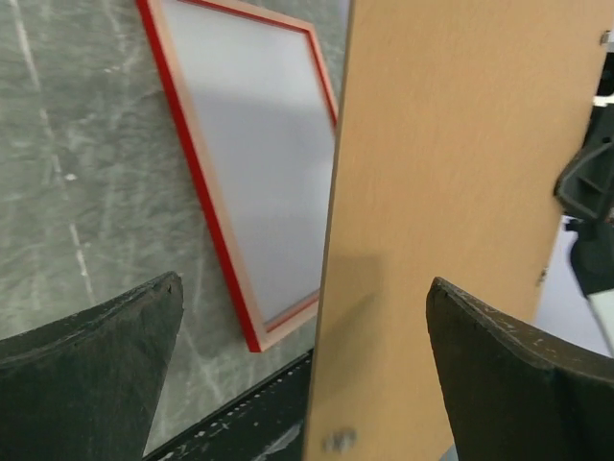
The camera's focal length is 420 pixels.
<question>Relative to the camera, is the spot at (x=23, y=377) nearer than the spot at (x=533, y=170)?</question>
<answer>yes</answer>
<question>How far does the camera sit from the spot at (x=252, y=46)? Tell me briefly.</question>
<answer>599 mm, roughly.</answer>
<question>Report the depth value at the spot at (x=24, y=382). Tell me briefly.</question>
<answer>Around 70 mm.</answer>
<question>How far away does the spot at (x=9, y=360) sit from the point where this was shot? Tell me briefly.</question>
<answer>The spot at (x=9, y=360) sits about 71 mm away.</answer>
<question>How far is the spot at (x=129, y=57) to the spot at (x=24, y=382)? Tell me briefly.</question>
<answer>I'd say 442 mm.</answer>
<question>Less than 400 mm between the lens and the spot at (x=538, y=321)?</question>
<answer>no</answer>
